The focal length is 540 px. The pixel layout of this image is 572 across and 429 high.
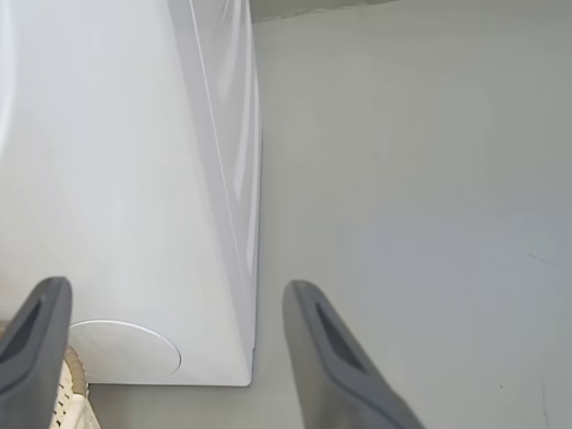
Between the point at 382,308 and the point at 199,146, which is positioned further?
the point at 382,308

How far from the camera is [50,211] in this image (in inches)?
12.16

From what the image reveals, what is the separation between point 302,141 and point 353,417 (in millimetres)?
646

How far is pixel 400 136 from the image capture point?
701 millimetres

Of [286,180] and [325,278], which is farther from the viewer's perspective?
[286,180]

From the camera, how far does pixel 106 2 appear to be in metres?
0.219

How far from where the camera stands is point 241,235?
43.4cm

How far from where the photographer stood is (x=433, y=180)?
64.6 cm

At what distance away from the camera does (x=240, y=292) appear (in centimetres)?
41.0

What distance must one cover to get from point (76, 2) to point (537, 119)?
0.610 meters

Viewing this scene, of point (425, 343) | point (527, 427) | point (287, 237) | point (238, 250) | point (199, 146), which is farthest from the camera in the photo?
point (287, 237)

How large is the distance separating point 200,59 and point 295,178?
395 millimetres

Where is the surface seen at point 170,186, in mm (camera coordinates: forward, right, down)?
(299, -65, -16)

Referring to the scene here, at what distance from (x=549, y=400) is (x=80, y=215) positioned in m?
0.391

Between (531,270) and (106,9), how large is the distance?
47.1 centimetres

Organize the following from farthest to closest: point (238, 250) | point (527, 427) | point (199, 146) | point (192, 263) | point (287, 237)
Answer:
point (287, 237) > point (527, 427) > point (238, 250) > point (192, 263) > point (199, 146)

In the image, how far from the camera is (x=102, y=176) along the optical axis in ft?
0.951

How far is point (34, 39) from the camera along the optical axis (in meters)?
0.228

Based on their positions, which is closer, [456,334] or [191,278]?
[191,278]

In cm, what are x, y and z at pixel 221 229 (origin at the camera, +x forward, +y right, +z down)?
(34.1, -4.1, 1.0)

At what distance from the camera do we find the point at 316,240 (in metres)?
0.597

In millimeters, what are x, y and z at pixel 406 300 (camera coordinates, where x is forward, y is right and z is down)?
(542, 110, 81)

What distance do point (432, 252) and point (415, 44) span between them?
394 millimetres
